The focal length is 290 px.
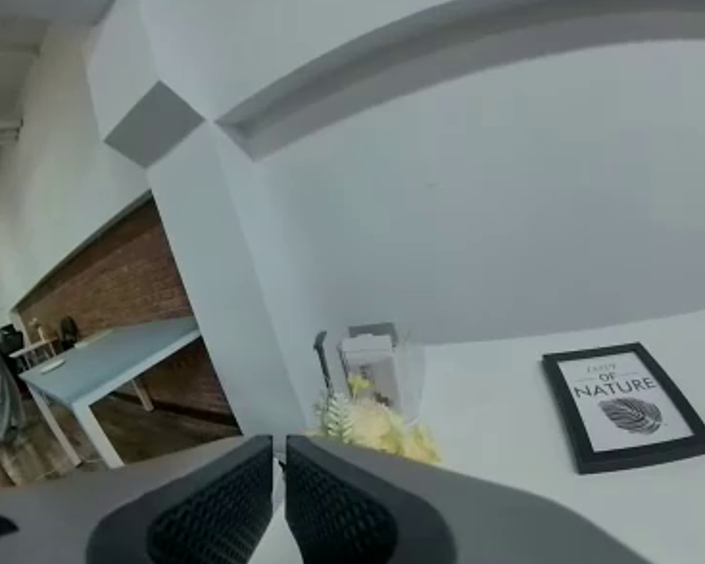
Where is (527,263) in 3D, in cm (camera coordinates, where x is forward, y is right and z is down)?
(84.1, 52.1, -5.4)

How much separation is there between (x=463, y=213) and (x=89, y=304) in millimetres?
2537

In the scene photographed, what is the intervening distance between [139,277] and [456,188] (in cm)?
165.8

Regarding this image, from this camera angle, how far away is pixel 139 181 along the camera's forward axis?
3.362 ft

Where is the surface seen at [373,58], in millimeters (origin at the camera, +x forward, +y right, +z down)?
(759, 91, -659)

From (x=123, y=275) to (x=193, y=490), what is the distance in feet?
6.37

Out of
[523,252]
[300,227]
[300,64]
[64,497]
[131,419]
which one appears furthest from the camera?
[131,419]

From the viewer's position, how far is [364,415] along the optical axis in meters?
0.24

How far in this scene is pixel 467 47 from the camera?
2.263ft

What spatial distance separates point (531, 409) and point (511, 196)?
66.0 centimetres

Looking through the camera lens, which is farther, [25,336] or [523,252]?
[25,336]

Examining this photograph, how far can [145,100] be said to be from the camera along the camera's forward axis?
679 mm

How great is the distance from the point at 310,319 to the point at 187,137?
2.693ft

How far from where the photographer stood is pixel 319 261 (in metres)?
1.04

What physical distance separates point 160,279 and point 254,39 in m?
1.26

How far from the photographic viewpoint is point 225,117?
0.83 meters

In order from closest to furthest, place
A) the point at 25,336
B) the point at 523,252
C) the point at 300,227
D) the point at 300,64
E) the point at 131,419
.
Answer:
the point at 300,64
the point at 523,252
the point at 300,227
the point at 131,419
the point at 25,336

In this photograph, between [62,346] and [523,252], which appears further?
[62,346]

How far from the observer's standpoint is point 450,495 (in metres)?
0.07

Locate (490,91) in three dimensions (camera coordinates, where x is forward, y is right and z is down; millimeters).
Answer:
(718, 400, -515)

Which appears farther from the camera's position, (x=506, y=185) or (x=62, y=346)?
(x=62, y=346)

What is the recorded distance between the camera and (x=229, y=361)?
43.43 inches

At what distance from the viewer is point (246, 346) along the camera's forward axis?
1.04 meters
